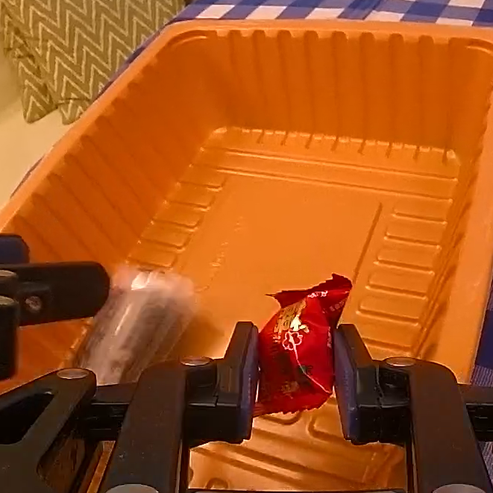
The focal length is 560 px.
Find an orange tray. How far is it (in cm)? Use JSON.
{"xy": [265, 156], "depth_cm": 33.0}
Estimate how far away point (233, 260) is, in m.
0.28
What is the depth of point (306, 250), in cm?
27.3
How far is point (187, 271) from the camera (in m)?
0.28
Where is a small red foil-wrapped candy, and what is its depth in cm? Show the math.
Location: (297, 338)
Opposite edges: (287, 412), (309, 288)
Apparent span = √((309 − 287)² + (412 − 288)²) = 126 px
Real span ≈ 3.3 cm
Distance from the camera = focal length × real span ÷ apparent span = 560 × 3.3 ÷ 126 = 14.7 cm
